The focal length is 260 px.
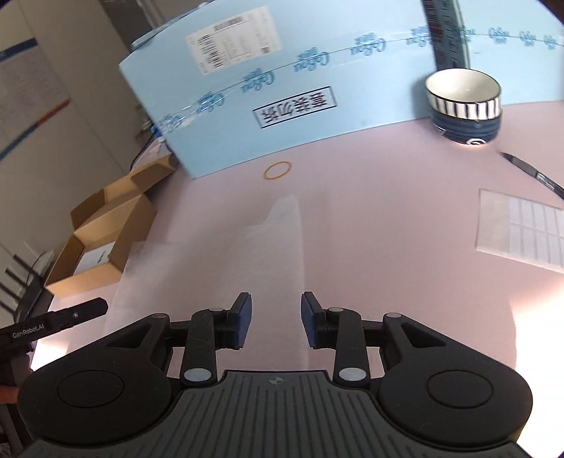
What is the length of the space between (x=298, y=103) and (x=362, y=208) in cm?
20.6

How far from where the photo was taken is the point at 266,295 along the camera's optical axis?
9.97 inches

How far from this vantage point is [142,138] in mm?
2111

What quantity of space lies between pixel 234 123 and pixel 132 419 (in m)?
0.433

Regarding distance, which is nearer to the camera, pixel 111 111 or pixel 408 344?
pixel 408 344

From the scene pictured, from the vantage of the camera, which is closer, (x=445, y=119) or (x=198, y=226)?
(x=445, y=119)

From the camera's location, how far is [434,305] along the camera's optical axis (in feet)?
0.585

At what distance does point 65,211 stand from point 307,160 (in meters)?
1.717

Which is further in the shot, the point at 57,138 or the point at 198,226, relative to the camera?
the point at 57,138

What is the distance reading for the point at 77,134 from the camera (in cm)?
147.5

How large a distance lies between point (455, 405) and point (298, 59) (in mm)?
403

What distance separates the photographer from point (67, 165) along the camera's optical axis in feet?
4.528

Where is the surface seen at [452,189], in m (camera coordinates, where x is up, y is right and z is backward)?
(0.052, 0.199, -0.243)

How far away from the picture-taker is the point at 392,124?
36.9 cm

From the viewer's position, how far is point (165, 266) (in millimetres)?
349

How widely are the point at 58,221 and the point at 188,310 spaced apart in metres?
1.629

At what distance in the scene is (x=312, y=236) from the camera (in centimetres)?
28.1

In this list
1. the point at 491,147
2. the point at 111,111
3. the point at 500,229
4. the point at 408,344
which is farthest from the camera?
the point at 111,111

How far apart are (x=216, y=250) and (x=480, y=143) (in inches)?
14.87

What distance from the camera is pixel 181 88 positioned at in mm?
358

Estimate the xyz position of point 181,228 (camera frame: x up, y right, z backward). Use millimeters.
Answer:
(12, -147, -400)

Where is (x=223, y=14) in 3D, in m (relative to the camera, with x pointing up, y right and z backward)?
(0.310, -0.071, -0.265)

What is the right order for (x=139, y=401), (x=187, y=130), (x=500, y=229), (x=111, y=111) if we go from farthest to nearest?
(x=111, y=111) → (x=187, y=130) → (x=500, y=229) → (x=139, y=401)
